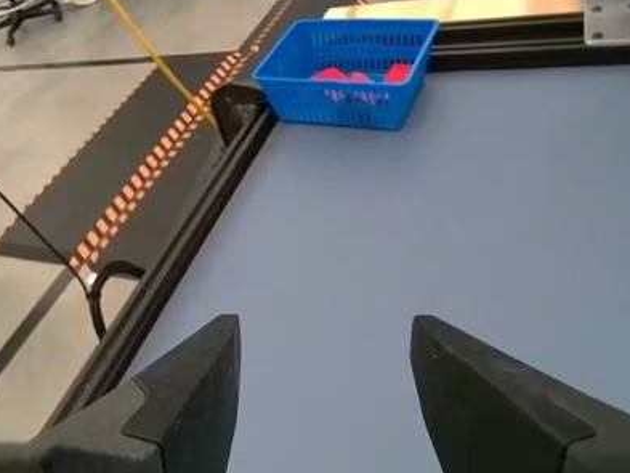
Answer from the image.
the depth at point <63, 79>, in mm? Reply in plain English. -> In camera coordinates, point <63, 79> has a depth of 2978 millimeters.
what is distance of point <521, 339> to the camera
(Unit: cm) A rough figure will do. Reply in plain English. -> Relative to the camera, point <521, 339> sits at a depth of 31 centimeters.
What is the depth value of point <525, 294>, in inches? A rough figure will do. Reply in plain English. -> Looking through the camera, point <525, 294> is about 13 inches away.
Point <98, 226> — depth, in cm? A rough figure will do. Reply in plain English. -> Point <98, 226> sits 187 centimeters from the camera.
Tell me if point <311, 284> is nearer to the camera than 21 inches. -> yep
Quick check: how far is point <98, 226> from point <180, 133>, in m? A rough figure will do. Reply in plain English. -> Taking depth into account, point <98, 226> and point <180, 133> are 0.58 meters apart.
